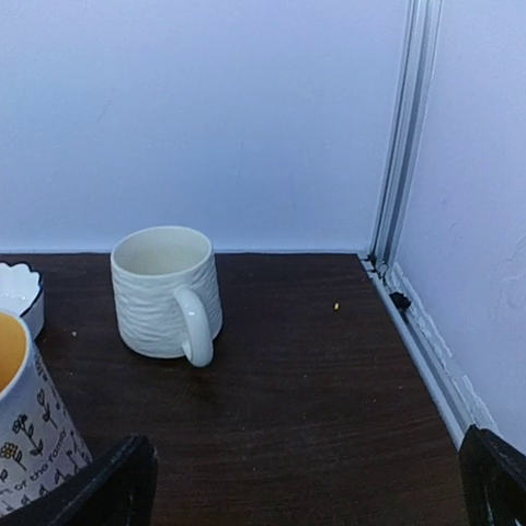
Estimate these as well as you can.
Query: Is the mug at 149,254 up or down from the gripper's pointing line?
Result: down
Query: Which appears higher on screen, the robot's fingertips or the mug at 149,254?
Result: the mug at 149,254
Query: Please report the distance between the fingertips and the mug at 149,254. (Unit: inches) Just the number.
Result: 11.1
